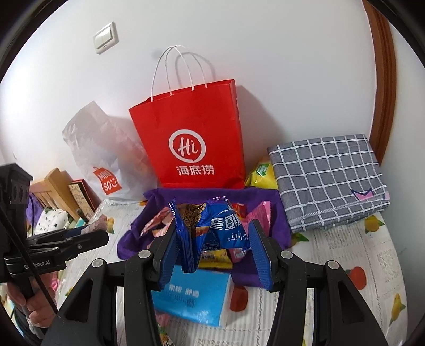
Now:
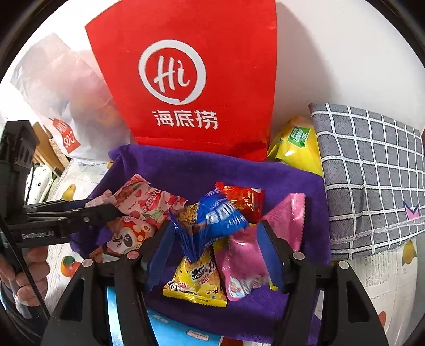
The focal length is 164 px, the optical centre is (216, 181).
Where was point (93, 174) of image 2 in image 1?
[129, 210]
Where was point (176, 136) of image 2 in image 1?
[191, 180]
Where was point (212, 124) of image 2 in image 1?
[211, 171]
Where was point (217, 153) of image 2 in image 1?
[216, 188]
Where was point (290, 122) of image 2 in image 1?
[258, 162]
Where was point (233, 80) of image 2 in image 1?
[219, 148]
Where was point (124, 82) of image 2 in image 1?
[158, 149]
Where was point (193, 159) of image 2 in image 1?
[202, 193]
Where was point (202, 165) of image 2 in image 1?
[208, 196]
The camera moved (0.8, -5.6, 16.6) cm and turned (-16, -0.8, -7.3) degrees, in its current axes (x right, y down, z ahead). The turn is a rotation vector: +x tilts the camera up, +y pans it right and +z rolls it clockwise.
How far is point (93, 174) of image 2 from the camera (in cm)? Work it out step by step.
Match in image 1: (129, 210)
Lens distortion: too large to triangulate
Depth by eye ≈ 28.9 cm
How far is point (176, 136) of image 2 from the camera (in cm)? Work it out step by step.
Match in image 1: (191, 180)
Lens distortion: small
Without the rotation = (191, 180) rotated by (16, 0.8, 7.3) degrees = (196, 130)
Parallax in x = 196 - 176 = 20 px
Pixels from centre = 196 - 216 = -20 px
Depth = (focal length * move right - pixels from centre * move ahead) / parallax = (164 * 0.8 - (-20) * 16.6) / 20 = (131.2 - (-332)) / 20 = 463.2 / 20 = 23.2 cm
